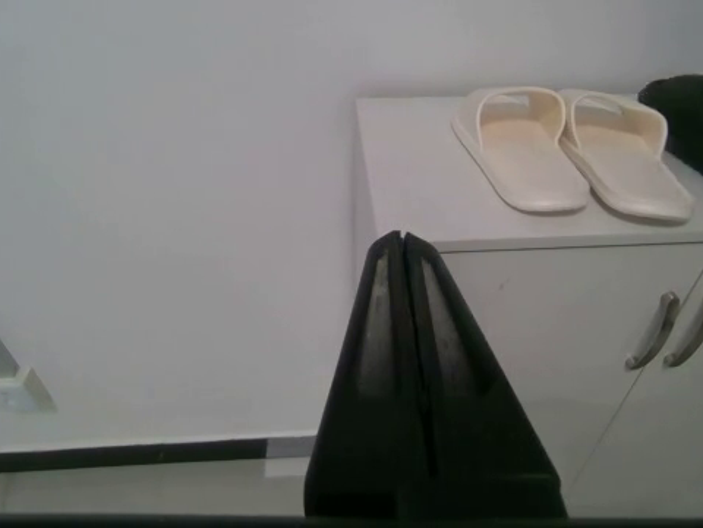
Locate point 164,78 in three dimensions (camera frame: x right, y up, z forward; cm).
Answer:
(-18.8, 18.7, 48.9)

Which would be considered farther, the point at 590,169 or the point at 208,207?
the point at 208,207

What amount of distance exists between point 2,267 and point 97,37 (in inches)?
12.98

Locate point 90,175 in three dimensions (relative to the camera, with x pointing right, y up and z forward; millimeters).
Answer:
(-294, 99, 543)

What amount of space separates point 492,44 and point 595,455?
0.450 m

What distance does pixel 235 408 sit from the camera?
0.805 metres

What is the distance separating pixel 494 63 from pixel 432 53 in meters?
0.069

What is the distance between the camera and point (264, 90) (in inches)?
19.75

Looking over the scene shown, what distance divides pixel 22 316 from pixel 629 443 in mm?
769

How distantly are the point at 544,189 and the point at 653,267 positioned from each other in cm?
10.0

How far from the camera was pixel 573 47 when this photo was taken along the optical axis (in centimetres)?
50.3

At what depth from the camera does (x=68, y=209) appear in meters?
0.565

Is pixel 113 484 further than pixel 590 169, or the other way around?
pixel 113 484

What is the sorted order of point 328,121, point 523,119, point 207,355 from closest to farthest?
point 523,119, point 328,121, point 207,355

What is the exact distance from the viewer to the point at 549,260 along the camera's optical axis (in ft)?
1.051

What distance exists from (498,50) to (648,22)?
16.2 centimetres

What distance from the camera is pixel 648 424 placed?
0.470 m

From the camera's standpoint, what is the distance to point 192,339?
2.300ft

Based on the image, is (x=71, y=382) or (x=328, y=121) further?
(x=71, y=382)

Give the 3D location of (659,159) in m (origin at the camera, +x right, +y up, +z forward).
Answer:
(0.247, 0.084, 0.374)

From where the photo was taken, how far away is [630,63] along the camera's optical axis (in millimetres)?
519

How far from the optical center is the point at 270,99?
508 mm

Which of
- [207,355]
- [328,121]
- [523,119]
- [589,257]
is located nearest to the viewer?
[589,257]
